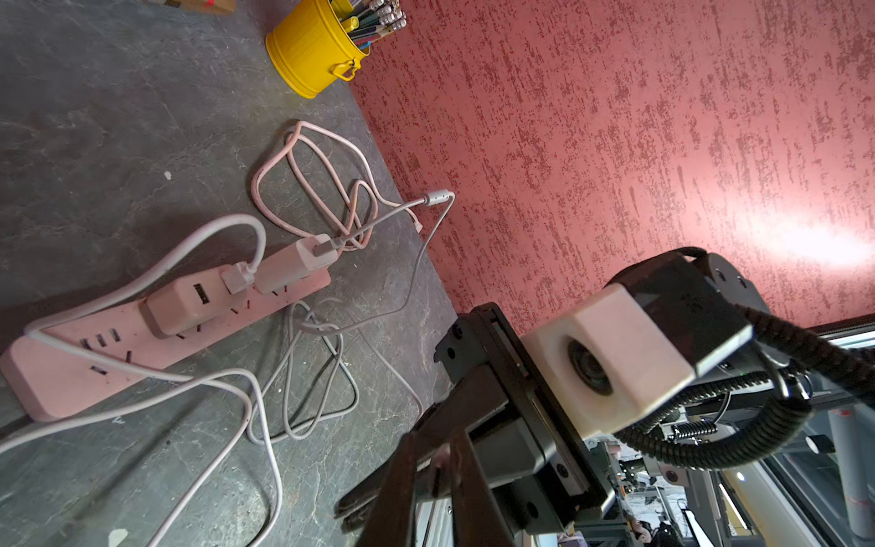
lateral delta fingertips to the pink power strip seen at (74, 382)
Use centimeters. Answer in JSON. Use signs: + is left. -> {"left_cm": 19.0}
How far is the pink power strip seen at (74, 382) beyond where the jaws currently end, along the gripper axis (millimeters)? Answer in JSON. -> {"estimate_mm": 58}
